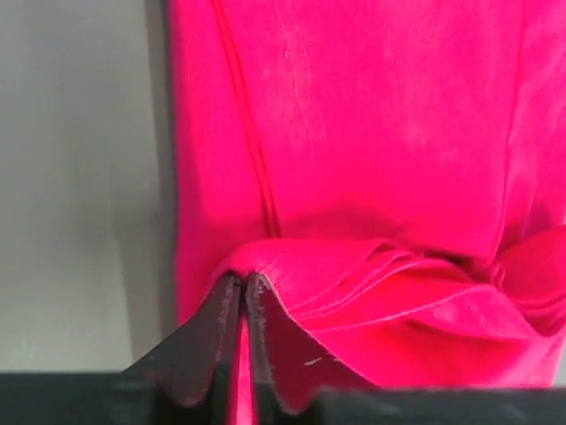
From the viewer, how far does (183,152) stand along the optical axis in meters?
0.158

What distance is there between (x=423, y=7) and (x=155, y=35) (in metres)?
0.106

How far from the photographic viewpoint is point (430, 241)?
227mm

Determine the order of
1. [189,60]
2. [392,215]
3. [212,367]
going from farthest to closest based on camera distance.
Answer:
[392,215]
[189,60]
[212,367]

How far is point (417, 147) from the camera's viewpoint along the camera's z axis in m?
0.211

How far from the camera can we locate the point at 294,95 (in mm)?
174

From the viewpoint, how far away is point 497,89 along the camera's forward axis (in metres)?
0.233

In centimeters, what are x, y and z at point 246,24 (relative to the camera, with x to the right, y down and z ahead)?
(-1.1, -5.7, 15.7)

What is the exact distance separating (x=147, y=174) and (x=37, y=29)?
4.9 cm

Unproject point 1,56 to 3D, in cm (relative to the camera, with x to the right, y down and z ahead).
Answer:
(-7.1, -3.9, 12.4)

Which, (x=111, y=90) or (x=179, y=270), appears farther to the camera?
(x=179, y=270)

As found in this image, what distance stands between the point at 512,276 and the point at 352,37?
0.140 metres

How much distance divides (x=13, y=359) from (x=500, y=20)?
226 millimetres

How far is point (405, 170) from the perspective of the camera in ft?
0.694

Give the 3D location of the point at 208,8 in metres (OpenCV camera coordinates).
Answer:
(-0.022, -0.060, 0.150)

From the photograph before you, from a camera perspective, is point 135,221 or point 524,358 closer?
point 135,221

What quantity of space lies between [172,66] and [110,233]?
5.3cm

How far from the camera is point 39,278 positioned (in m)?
0.143

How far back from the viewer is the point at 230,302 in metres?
0.124

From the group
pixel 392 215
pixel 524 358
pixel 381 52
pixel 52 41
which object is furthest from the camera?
pixel 524 358

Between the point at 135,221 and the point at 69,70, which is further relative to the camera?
the point at 135,221

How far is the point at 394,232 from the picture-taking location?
21.6 centimetres
